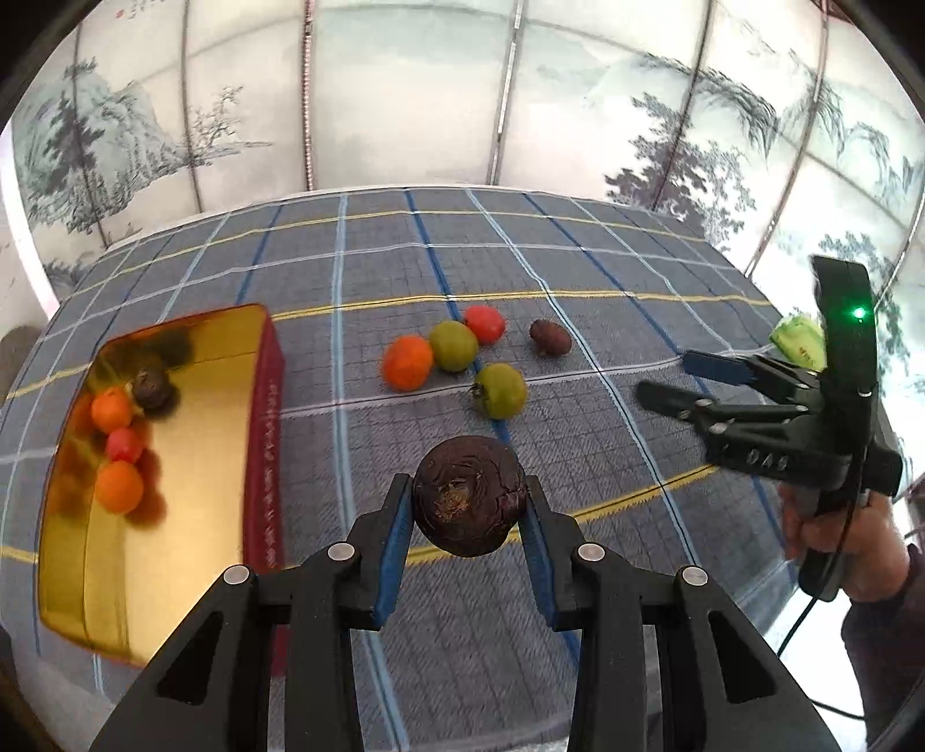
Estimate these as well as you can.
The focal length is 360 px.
> Set the gripper width for the orange fruit at 406,363: how wide is it? I need it in centimetres. No need to be exact. Tell me briefly.
3 cm, roughly.
> would the dark brown round fruit at 470,509 be more than 2 cm across
(yes/no)
Yes
> What's the 3D distance the gold tin at 191,405 to the dark brown round fruit at 470,509? I need it in centimetres. No need to be exact. Tell me briefly.
My estimate is 24 cm.
> Who is nearer to the camera, the gold tin or the dark brown round fruit at 470,509? Tell me briefly.
The dark brown round fruit is nearer the lens.
